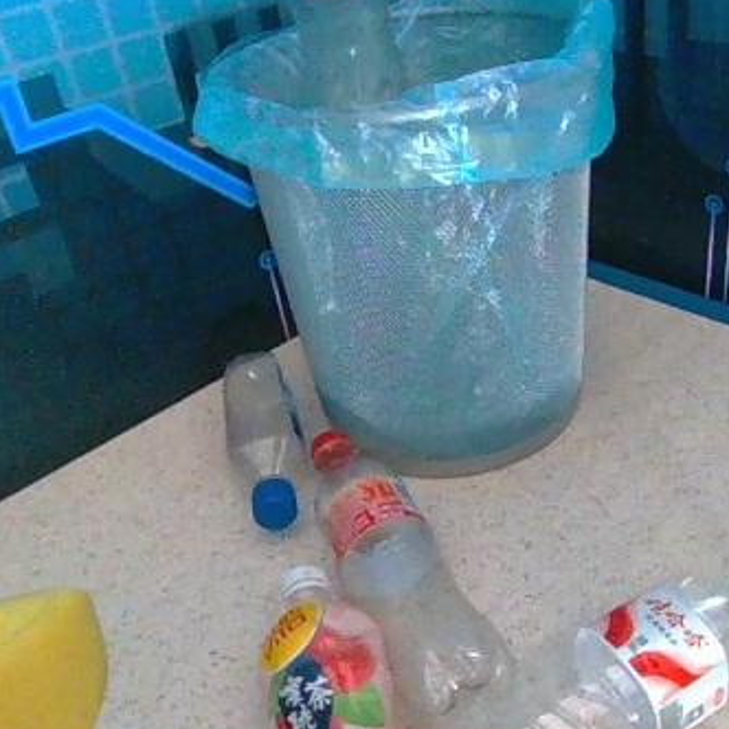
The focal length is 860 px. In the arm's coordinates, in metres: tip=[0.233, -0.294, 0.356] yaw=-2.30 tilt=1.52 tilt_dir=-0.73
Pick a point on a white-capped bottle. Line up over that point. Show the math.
White-capped bottle: pixel (675, 646)
Going straight down, the gripper lands: below the image
Gap right in the image ≈ 0.082 m
Gap up in the image ≈ 0.222 m
Image right, in the arm's axes = (cos(yaw), sin(yaw)) = (cos(-2.30), sin(-2.30)) = (-0.666, -0.746)
Image up, in the arm's axes = (-sin(yaw), cos(yaw)) = (0.746, -0.666)
Move = gap right * image right + gap up * image up = 0.082 * (-0.666, -0.746) + 0.222 * (0.746, -0.666) = (0.111, -0.209) m
Target = tip + move = (0.233, -0.294) + (0.111, -0.209) = (0.344, -0.503) m
Length of the move = sqrt(0.111^2 + (-0.209)^2) = 0.237 m
Already lined up (within 0.02 m)? 0.237 >= 0.02, so no
